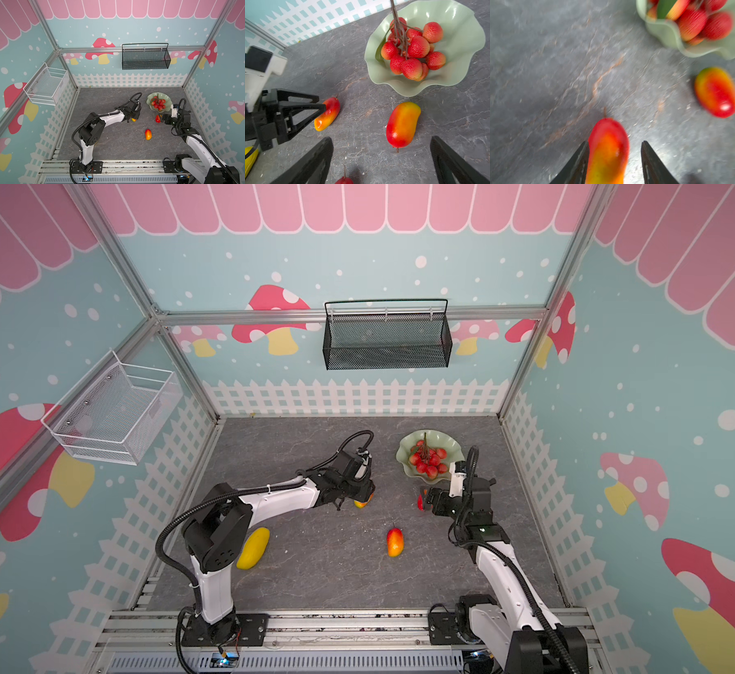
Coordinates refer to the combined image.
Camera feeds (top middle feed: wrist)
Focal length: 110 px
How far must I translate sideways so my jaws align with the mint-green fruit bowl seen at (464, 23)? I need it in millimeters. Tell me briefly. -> That's 157 millimeters to the right.
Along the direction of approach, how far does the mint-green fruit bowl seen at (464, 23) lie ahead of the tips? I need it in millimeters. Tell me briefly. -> Around 164 millimeters forward.
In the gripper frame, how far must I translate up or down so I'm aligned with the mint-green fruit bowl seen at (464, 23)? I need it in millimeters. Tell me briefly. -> It's 88 millimeters up.
